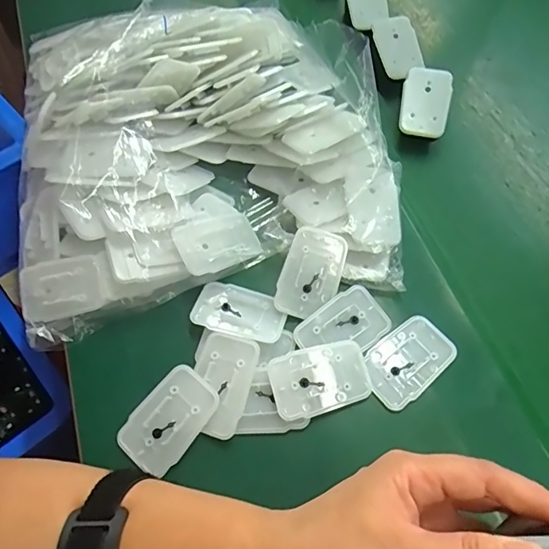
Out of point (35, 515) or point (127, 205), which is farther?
point (127, 205)

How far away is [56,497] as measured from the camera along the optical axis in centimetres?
25.1

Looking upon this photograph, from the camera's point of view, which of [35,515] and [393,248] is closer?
[35,515]

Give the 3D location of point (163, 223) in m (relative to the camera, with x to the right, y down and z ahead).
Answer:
(-0.085, -0.039, 0.358)

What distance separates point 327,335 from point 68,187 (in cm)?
22.3

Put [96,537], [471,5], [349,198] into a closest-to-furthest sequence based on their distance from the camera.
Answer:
[96,537] < [349,198] < [471,5]

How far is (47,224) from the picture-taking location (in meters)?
0.365

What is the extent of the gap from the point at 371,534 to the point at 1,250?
0.450 meters

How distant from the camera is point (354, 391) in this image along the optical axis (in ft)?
1.073

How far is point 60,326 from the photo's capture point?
0.349 metres

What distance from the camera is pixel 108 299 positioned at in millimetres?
348

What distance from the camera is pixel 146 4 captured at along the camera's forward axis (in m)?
0.353

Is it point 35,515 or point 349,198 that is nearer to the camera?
point 35,515

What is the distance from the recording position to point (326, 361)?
333 millimetres

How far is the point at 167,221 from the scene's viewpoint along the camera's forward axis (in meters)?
0.359

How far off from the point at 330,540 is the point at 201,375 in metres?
0.156

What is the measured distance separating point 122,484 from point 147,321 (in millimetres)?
125

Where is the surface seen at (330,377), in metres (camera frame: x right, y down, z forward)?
(0.040, 0.073, 0.329)

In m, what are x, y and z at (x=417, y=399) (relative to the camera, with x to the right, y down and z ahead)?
(0.101, 0.088, 0.328)

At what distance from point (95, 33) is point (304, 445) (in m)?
0.393

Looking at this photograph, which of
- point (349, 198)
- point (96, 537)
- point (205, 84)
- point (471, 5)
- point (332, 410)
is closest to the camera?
point (96, 537)

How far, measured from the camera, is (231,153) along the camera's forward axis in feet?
1.355

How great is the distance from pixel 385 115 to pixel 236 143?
0.151 metres
